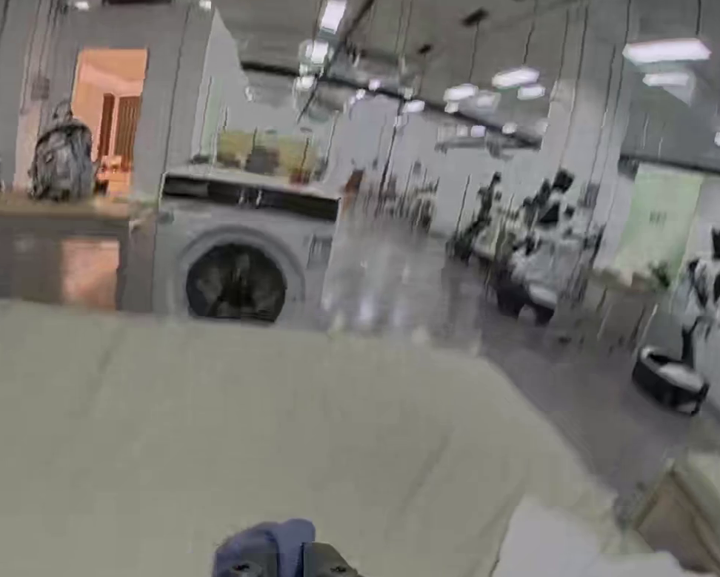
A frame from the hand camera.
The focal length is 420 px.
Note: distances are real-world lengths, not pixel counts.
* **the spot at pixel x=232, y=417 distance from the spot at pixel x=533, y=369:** 284cm
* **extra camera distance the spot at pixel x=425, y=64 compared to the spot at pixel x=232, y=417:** 647cm
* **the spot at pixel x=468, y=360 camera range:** 102cm
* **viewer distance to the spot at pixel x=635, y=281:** 408cm
